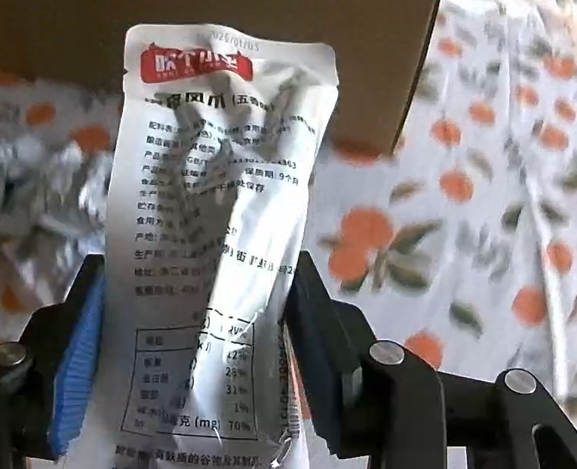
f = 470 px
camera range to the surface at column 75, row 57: 0.244 m.
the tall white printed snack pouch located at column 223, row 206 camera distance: 0.108 m.
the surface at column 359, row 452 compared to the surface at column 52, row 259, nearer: The surface at column 359, row 452.
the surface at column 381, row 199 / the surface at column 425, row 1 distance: 0.104 m.
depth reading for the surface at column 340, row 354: 0.085 m.
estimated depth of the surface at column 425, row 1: 0.172 m.
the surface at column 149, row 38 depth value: 0.146 m.
